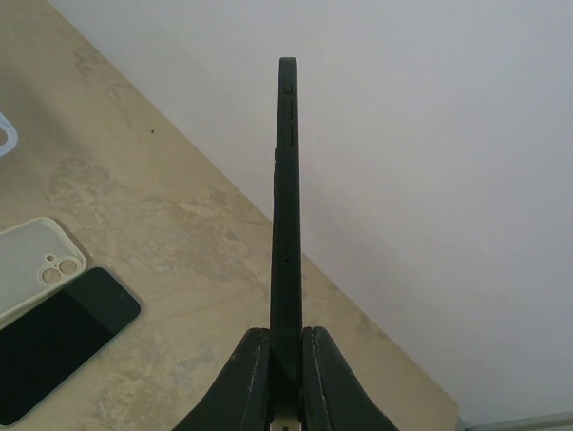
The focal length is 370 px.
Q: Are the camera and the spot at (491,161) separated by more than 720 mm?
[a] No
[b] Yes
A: a
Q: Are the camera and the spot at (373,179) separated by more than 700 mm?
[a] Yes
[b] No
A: b
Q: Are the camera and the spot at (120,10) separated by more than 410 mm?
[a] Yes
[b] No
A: a
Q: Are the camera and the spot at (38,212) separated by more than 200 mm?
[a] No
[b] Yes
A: b
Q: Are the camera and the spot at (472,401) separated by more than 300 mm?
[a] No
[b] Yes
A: b
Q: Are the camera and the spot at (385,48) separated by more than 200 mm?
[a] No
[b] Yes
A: b
